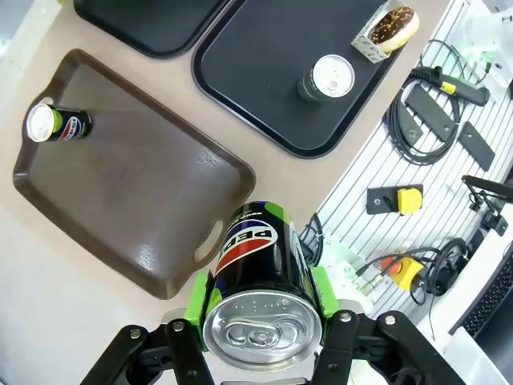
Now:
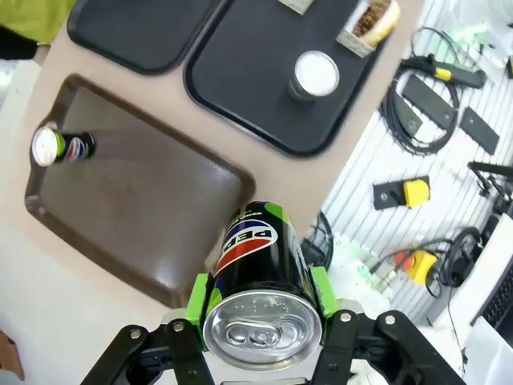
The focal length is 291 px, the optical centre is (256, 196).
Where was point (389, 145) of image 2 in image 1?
[388, 151]
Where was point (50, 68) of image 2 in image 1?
[52, 41]
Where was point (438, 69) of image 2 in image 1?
[443, 82]
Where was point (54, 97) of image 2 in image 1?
[53, 71]
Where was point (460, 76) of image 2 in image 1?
[464, 91]
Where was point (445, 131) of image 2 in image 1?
[443, 144]
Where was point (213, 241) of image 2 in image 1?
[205, 233]
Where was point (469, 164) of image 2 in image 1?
[463, 178]
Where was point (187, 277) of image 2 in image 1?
[175, 267]
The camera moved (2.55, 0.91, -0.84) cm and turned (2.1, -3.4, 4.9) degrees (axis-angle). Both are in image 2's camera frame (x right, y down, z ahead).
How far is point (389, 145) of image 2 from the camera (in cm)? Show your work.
Same point in image 1: (388, 151)
Lens distortion: too large to triangulate
Estimated depth ≈ 60.9 cm
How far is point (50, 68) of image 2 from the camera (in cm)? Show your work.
Same point in image 1: (52, 41)
Lens distortion: too large to triangulate
Estimated depth ≈ 41.4 cm
